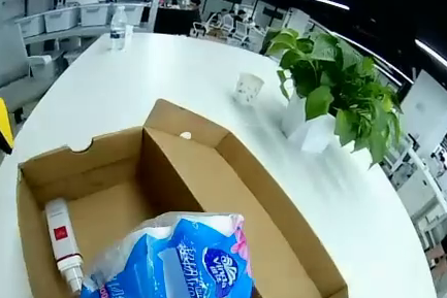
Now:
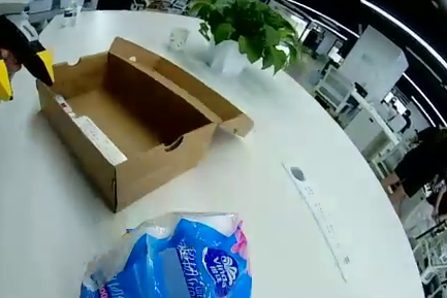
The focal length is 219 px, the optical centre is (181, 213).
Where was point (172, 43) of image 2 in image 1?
[240, 95]
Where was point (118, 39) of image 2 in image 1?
[161, 103]
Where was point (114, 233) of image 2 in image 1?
out of view
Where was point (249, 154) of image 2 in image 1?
out of view
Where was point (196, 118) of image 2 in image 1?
out of view
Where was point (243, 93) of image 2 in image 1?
[326, 190]
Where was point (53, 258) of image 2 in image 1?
out of view
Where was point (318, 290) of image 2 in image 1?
out of view
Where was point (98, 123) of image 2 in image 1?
hidden
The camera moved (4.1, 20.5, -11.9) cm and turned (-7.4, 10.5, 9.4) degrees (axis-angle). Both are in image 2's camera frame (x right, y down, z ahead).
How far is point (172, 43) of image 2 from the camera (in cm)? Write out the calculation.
Same point in image 1: (240, 95)
Lens distortion: too large to triangulate
Depth by eye ≈ 60.2 cm
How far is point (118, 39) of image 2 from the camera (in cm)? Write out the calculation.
Same point in image 1: (161, 103)
Lens distortion: too large to triangulate
Depth by eye ≈ 32.2 cm
